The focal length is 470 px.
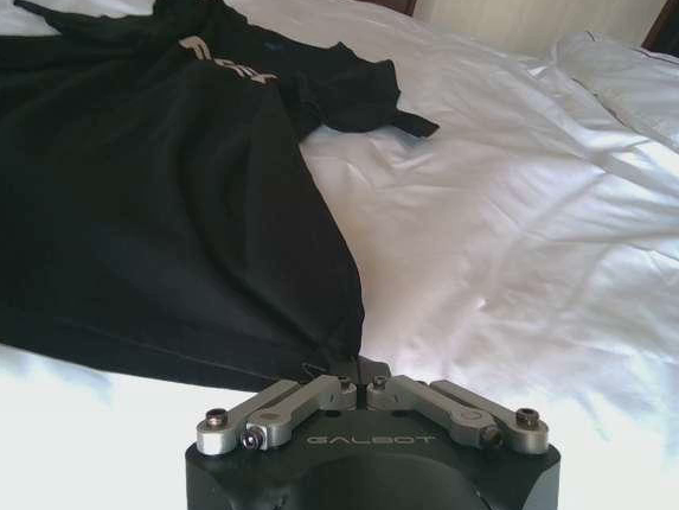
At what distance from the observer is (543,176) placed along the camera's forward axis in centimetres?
48.2

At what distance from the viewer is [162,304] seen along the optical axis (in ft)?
0.81

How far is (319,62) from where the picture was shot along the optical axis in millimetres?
702

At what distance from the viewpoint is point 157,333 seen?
0.24 m

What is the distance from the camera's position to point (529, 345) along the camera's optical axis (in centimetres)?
30.1

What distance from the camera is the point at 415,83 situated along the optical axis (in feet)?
2.50

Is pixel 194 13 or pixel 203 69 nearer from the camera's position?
pixel 203 69

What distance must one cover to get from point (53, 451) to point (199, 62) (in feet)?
1.52

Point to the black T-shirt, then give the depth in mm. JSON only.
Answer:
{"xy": [138, 212], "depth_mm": 286}

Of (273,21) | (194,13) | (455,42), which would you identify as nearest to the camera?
(194,13)

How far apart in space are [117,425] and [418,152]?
37.1 centimetres

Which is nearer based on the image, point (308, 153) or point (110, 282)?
point (110, 282)

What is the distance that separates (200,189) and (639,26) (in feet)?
12.51

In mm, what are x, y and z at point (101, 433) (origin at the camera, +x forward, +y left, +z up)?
(221, 116, -87)

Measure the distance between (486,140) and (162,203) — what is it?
0.41 m

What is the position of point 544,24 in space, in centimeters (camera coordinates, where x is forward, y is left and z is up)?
(323.0, -141.5, 159.3)

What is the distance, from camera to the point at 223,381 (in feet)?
0.76

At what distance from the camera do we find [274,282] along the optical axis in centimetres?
25.1
